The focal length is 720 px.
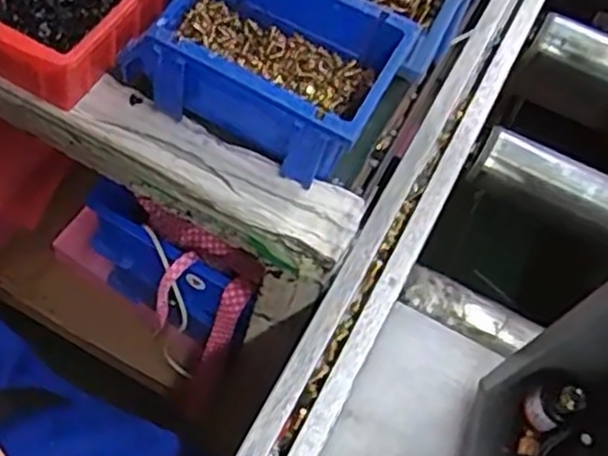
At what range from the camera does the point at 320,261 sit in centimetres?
44.3

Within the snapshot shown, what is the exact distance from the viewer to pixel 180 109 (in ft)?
1.553

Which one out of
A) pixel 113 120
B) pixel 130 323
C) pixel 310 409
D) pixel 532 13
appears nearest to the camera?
pixel 310 409

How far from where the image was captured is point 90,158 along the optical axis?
1.566 feet

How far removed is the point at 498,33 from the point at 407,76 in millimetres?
166

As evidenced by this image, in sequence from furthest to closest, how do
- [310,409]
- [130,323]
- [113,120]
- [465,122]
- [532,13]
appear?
[130,323], [532,13], [465,122], [113,120], [310,409]

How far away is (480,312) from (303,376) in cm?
13.3

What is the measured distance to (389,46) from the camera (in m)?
0.458

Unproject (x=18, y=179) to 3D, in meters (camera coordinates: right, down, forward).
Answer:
(-0.347, -0.059, 0.840)

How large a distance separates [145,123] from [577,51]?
390mm

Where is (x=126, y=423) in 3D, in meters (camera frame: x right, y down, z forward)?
(-0.140, 0.153, 0.556)

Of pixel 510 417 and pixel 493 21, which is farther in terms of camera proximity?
pixel 493 21

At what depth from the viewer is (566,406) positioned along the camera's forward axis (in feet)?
1.269

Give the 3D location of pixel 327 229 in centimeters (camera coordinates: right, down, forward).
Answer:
(1.3, 0.1, 45.3)

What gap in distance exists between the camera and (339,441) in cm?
41.8

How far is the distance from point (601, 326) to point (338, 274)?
0.154 meters

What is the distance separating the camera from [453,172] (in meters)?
0.542

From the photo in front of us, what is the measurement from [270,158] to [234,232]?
0.177 ft

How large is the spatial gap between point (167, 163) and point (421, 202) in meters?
0.177

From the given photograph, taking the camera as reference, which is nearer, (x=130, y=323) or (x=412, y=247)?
(x=412, y=247)

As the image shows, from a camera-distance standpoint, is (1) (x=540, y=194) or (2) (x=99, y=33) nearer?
(2) (x=99, y=33)

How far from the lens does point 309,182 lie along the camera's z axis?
0.466 meters

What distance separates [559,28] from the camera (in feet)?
2.133
